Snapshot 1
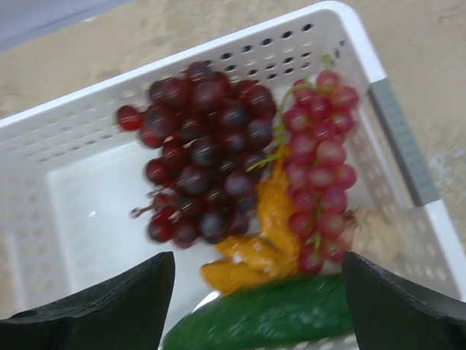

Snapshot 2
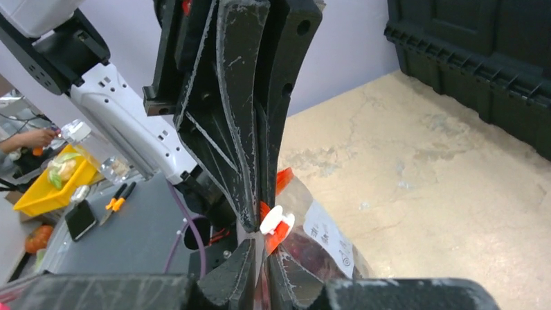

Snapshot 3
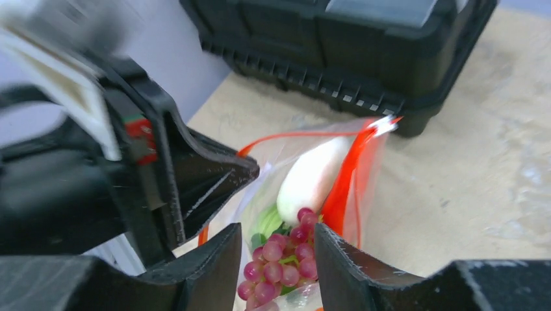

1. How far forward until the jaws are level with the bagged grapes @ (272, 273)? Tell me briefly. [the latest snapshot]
Approximately 3.3 cm.
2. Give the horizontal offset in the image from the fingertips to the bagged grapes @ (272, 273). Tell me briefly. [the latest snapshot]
Probably 0.4 cm to the left.
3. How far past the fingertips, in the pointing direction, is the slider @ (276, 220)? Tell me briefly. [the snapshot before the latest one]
1.4 cm forward.
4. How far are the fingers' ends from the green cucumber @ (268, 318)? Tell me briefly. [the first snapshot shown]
7.1 cm away.
